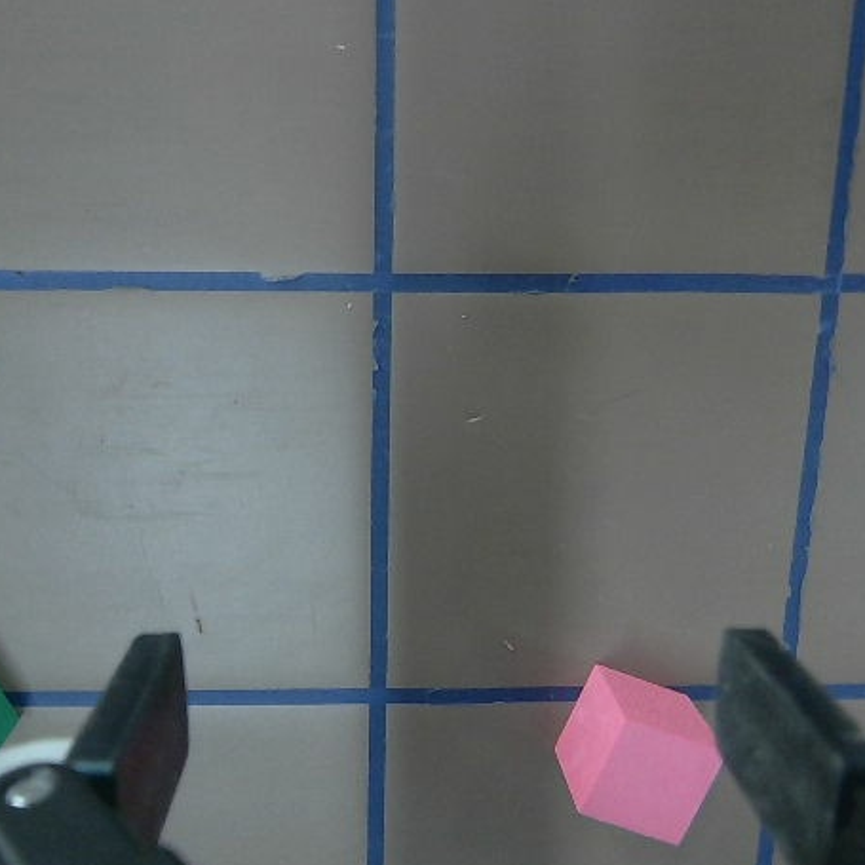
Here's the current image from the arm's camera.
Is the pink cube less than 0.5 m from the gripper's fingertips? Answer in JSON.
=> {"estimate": true}
